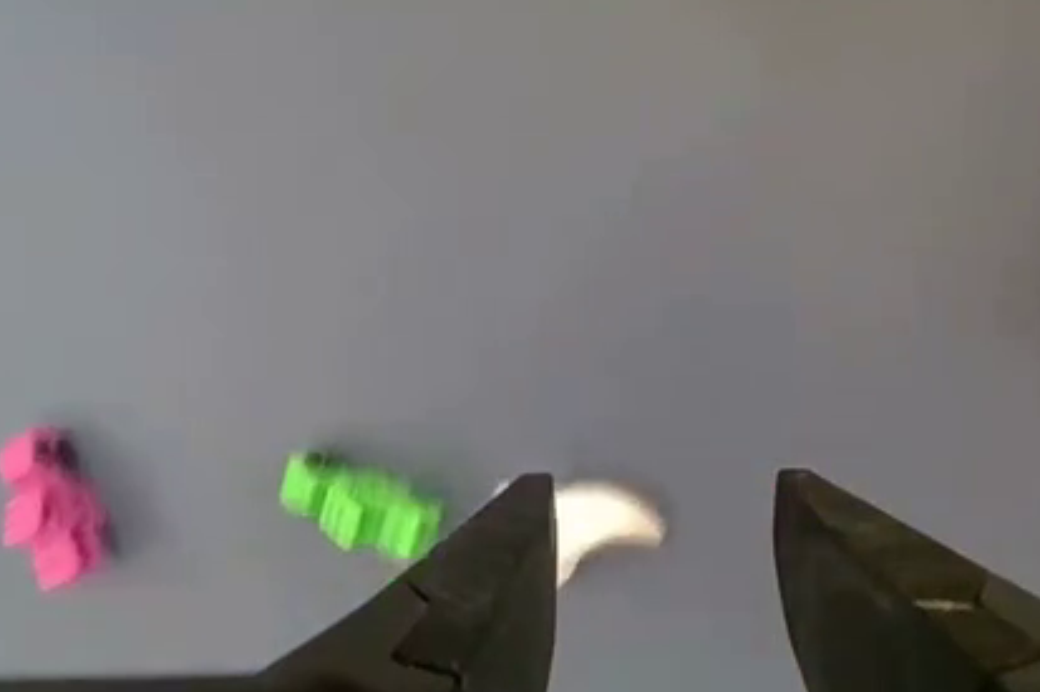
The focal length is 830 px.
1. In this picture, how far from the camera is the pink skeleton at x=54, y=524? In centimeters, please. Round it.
Around 18 centimeters.
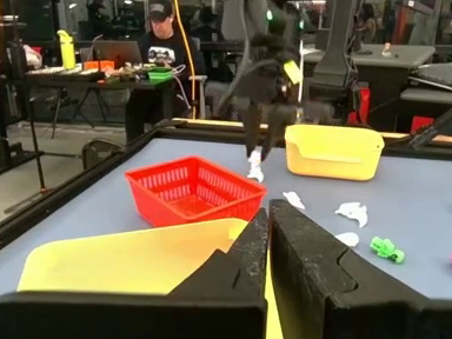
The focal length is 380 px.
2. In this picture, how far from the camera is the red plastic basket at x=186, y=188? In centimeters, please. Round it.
Around 54 centimeters.
